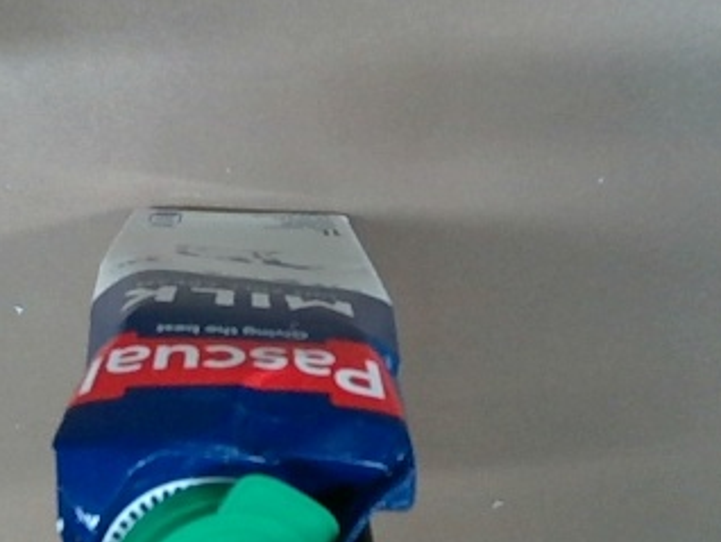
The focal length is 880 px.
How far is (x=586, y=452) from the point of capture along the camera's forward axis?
0.343m

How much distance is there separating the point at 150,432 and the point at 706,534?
0.962 ft

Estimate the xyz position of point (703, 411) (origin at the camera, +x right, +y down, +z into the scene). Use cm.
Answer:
(12.8, 5.2, 34.1)

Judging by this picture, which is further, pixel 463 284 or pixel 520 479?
pixel 520 479

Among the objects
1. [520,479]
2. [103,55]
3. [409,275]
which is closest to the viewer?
[103,55]

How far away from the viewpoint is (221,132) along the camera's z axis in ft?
0.995

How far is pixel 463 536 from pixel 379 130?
0.161 meters

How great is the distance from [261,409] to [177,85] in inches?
7.61

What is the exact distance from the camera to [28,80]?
0.294 metres

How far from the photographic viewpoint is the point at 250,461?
125 mm

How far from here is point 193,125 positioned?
11.89 inches

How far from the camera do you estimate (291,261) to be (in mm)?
213

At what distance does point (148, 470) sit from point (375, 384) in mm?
40

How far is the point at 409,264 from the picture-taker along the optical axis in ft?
1.048

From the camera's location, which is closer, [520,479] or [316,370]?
[316,370]

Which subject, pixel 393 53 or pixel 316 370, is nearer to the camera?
pixel 316 370

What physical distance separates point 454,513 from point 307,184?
0.460 ft

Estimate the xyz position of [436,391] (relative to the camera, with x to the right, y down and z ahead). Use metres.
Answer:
(0.028, 0.045, 0.333)

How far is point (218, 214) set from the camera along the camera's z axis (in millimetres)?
284

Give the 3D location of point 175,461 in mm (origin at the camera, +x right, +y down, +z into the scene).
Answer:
(-26, 27, 123)

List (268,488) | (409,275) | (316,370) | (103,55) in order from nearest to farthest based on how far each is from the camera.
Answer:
1. (268,488)
2. (316,370)
3. (103,55)
4. (409,275)

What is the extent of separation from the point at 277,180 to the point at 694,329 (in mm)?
162

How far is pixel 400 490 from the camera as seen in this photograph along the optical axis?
130mm
